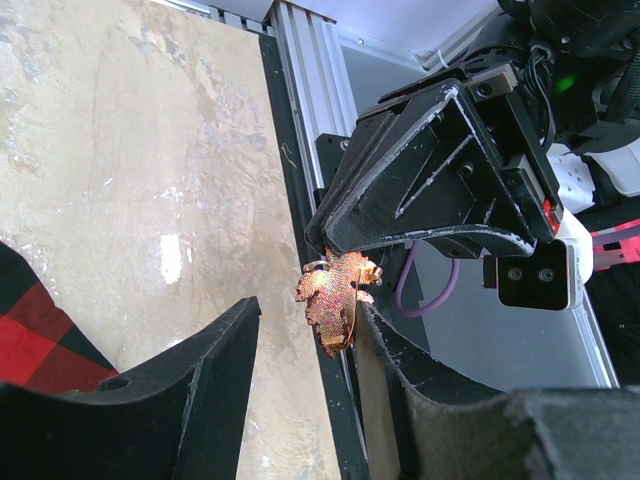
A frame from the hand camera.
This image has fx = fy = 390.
If I'm looking through this camera, how far away is pixel [146, 393], in inches?
Answer:
Approx. 2.5in.
What's the straight distance from pixel [161, 326] over to pixel [334, 385], in inches?
Answer:
Approx. 7.0in.
Quick one: pixel [161, 326] or pixel [334, 385], which is farther out from the camera?
Answer:
Pixel [334, 385].
Could you estimate how far pixel [327, 90] is from the camera, in inches?
Answer:
Approx. 19.9in.
